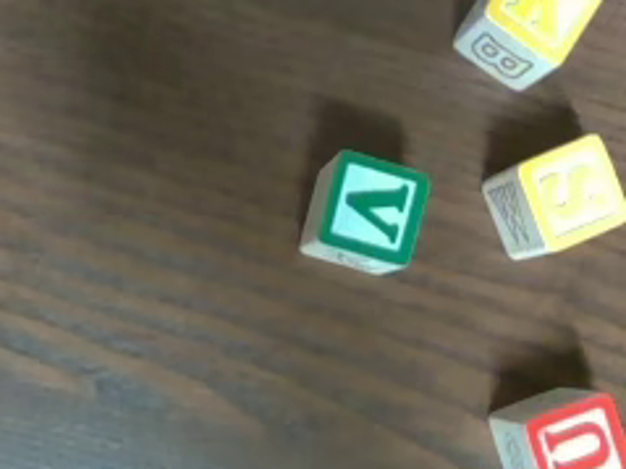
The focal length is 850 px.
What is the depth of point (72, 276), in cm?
28.7
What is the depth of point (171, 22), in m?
0.288
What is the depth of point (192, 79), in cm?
28.9
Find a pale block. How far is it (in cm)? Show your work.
Location: (368, 208)
Edges: (313, 199), (419, 228)
Span in the image = sqrt((419 - 313)^2 + (228 - 199)^2) = 110 px
True span ≈ 3.4 cm
Distance = focal length * true span / span in the image = 850 * 3.4 / 110 = 26.3 cm
